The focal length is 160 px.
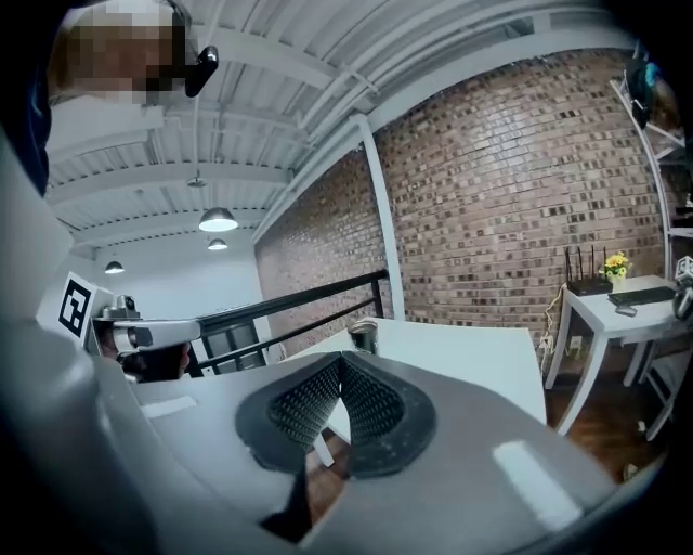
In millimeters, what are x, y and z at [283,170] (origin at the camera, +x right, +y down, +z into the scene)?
(-1031, -1672, 2332)

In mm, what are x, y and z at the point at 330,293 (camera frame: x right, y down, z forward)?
(-101, 138, 1075)

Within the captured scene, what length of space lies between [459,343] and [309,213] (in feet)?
7.57

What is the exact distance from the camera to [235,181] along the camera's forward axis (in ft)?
6.26

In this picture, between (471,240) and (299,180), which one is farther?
(299,180)

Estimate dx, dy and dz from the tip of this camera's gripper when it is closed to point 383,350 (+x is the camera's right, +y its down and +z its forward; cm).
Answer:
(14.6, 23.3, 44.9)

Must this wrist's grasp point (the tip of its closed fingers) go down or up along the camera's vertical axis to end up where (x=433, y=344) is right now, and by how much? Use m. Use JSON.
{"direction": "down", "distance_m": 0.205}

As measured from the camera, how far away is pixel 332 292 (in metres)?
1.09

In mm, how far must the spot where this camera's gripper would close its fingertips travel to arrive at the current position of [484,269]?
1207

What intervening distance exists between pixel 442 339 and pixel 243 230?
5.47 metres

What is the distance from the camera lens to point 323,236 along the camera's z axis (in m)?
2.10

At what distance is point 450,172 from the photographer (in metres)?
0.92

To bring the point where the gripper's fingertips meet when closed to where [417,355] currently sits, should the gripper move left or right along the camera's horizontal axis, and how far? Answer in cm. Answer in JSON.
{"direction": "right", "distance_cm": 24.4}

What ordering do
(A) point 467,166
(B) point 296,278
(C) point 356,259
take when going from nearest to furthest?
(A) point 467,166
(C) point 356,259
(B) point 296,278

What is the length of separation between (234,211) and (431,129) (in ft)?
13.22

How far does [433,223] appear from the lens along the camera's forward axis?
43.28 inches

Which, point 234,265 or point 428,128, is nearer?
point 428,128

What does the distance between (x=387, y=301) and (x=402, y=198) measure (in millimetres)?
942

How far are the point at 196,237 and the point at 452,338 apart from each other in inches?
217.98

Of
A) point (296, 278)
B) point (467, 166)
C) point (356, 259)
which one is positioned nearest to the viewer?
point (467, 166)

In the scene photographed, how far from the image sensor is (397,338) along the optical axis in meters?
0.62

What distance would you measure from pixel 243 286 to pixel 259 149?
3842mm

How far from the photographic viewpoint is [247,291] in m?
4.44

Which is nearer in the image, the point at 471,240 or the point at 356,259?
the point at 471,240

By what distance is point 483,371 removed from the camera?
12.47 inches

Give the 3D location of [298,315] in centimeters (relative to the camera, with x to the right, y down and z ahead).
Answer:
(-93.4, 85.3, 307.0)

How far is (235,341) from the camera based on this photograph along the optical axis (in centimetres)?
427.6
